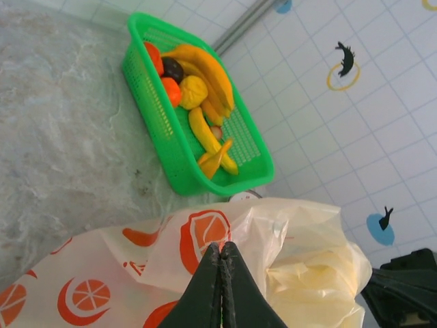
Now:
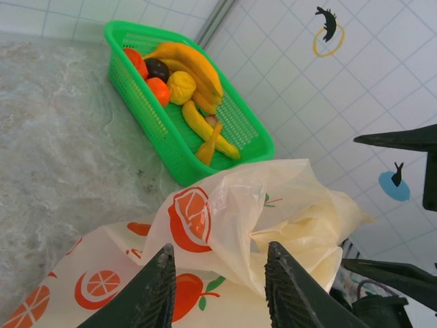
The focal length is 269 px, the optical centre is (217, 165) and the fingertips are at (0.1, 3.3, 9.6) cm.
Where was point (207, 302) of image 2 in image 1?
out of view
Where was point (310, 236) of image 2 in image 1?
[331, 289]
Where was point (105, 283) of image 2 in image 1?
[93, 295]
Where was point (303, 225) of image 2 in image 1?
[319, 272]
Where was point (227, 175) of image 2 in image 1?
[254, 207]
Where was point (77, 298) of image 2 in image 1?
[60, 308]
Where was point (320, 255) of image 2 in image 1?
[343, 313]
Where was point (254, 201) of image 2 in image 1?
[275, 238]
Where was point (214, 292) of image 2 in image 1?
out of view
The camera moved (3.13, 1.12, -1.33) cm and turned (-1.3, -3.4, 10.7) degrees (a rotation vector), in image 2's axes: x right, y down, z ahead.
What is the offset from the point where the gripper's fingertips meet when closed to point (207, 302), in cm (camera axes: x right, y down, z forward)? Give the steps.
Same point in image 1: out of view, so can't triangulate
Depth by eye ≈ 17.2 cm
Right of the camera = (x - centre x) * depth / focal length = (207 - 217) * 17.2 / 269 = -0.6 cm
Down from the camera = (y - centre y) * depth / focal length = (302 - 165) * 17.2 / 269 = 8.8 cm
Offset = (right, down, depth) - fingertips = (-0.6, 8.8, 17.2) - (0.1, 3.3, 9.6) = (-0.7, 5.5, 7.6) cm
Between the fingers? no
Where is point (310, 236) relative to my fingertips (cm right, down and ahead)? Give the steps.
Same point in image 1: (331, 289)
Lens distortion: small
Without the rotation = (331, 289) rotated by (1.3, 3.4, -10.7) degrees = (370, 260)
Parallax in x = 370 - 310 = 60 px
Pixels from centre = 370 - 217 = 153 px
Depth = (focal length * move right - pixels from centre * move ahead) / parallax = (269 * 3.13 - 153 * (-1.33)) / 60 = (841.97 - (-203.49)) / 60 = 1045.46 / 60 = 17.4 cm
Right of the camera = (x - centre x) * depth / focal length = (310 - 217) * 17.4 / 269 = 6.0 cm
Down from the camera = (y - centre y) * depth / focal length = (236 - 165) * 17.4 / 269 = 4.6 cm
Offset = (right, down, depth) - fingertips = (6.0, 4.6, 17.4) - (0.1, 3.3, 9.6) = (5.9, 1.3, 7.8) cm
Between the fingers? no
